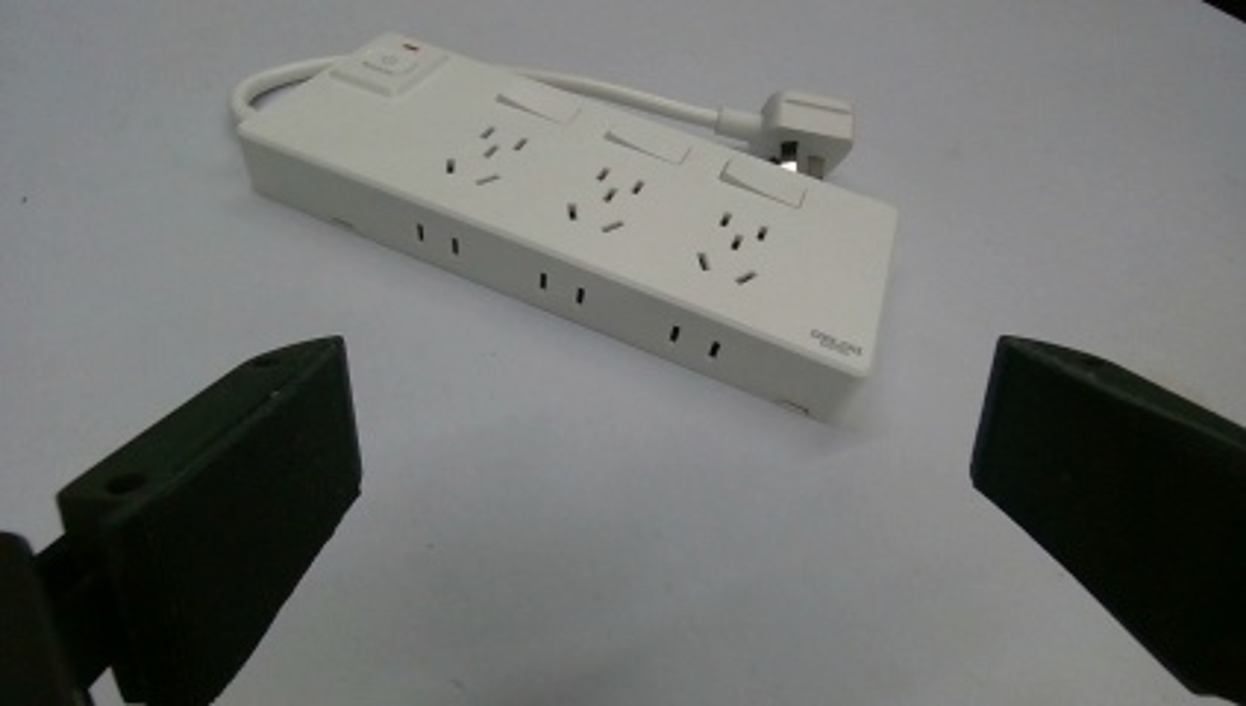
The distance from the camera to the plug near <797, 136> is 24.3 centimetres.
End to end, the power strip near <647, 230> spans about 20.9 centimetres.
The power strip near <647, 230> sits 19.9 centimetres from the camera.
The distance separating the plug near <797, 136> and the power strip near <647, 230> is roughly 8.6 centimetres.
